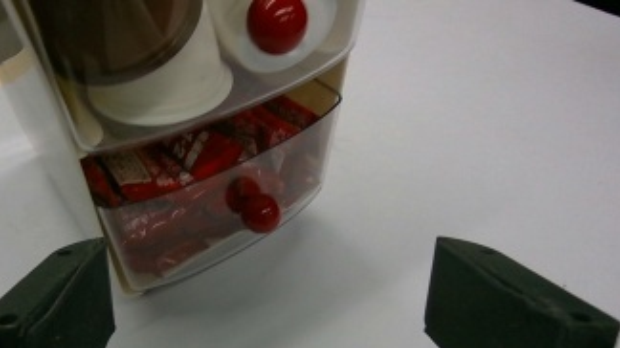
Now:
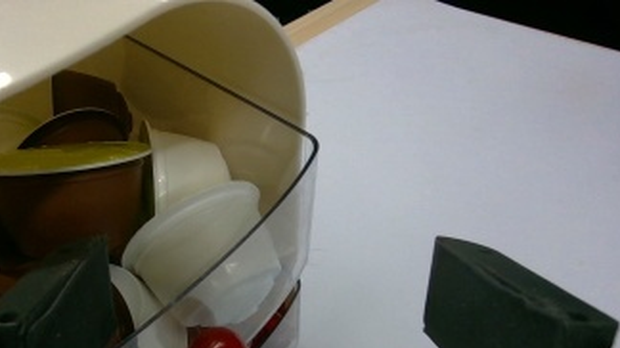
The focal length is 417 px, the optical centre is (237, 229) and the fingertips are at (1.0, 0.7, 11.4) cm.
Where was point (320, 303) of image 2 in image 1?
[343, 180]
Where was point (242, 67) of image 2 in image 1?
out of view
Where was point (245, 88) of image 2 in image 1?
out of view
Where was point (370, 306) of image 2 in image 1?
[389, 190]
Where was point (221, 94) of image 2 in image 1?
out of view
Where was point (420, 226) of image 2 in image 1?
[438, 143]
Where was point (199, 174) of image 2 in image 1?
out of view
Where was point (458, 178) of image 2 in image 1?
[480, 113]
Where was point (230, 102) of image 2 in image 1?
out of view
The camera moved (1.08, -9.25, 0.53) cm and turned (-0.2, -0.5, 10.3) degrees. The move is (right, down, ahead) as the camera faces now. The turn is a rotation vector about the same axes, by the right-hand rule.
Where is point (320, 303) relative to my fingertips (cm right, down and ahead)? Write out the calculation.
Match in image 1: (343, 180)
Lens distortion: small
Corrected for the turn = (343, 180) rotated by (0.2, 0.5, -10.3) degrees = (336, 160)
Parallax in y = 160 - 303 = -143 px
Pixels from centre = 160 - 229 = -69 px
Depth = (focal length * move down - pixels from centre * move ahead) / parallax = (417 * (-9.25) - (-69) * 0.53) / (-143) = (-3857.25 - (-36.57)) / (-143) = -3820.68 / (-143) = 26.7 cm
Right of the camera = (x - centre x) * depth / focal length = (320 - 237) * 26.7 / 417 = 5.3 cm
Down from the camera = (y - centre y) * depth / focal length = (303 - 229) * 26.7 / 417 = 4.7 cm
From the fingertips = (right, down, depth) - fingertips = (5.3, 4.7, 26.7) - (1.0, 0.7, 11.4) = (4.3, 4.0, 15.3) cm
Between the fingers? no
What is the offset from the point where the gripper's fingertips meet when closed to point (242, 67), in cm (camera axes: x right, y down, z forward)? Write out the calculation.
Match in image 1: out of view, so can't triangulate
Depth by eye ≈ 12.3 cm
Right of the camera = (x - centre x) * depth / focal length = (242 - 237) * 12.3 / 417 = 0.1 cm
Down from the camera = (y - centre y) * depth / focal length = (67 - 229) * 12.3 / 417 = -4.8 cm
From the fingertips = (right, down, depth) - fingertips = (0.1, -4.8, 12.3) - (1.0, 0.7, 11.4) = (-0.9, -5.5, 0.9) cm
Between the fingers? no
